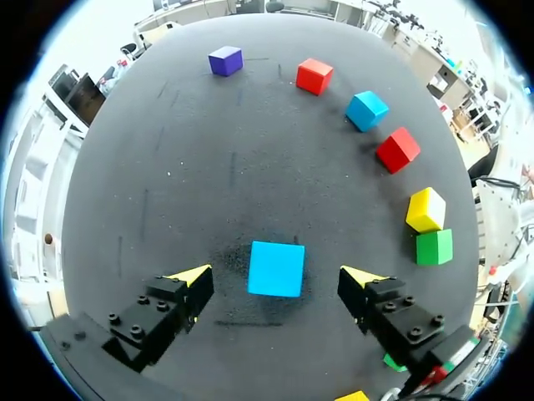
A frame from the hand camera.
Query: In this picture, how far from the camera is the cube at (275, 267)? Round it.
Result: 9 centimetres.
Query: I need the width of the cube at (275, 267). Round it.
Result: Roughly 3 centimetres.
